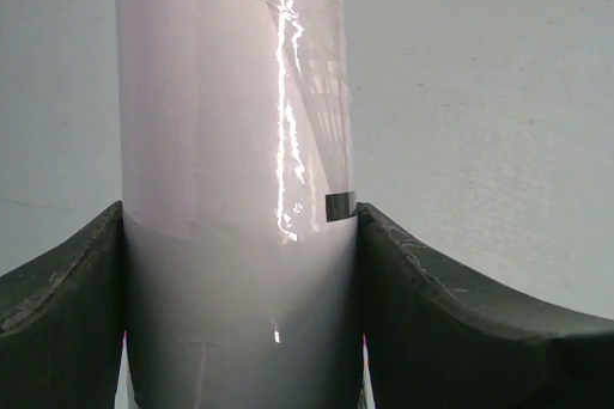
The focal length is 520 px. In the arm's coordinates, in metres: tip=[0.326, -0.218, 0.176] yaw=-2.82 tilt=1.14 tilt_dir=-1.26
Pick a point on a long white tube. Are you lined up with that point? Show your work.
Long white tube: pixel (236, 141)
Spot straight below the gripper: (246, 213)
Error right in the image ≈ -0.003 m
Error up in the image ≈ 0.008 m
Image right, in the arm's axes = (cos(yaw), sin(yaw)) = (cos(-2.82), sin(-2.82)) = (-0.949, -0.316)
Image up, in the arm's axes = (-sin(yaw), cos(yaw)) = (0.316, -0.949)
Move = error right × image right + error up × image up = -0.003 × (-0.949, -0.316) + 0.008 × (0.316, -0.949) = (0.005, -0.007) m
Target = tip + move = (0.326, -0.218) + (0.005, -0.007) = (0.331, -0.225) m
Length of the move = √(0.005² + (-0.007)²) = 0.009 m
Lined up (within 0.02 m)? 0.009 < 0.02, so yes
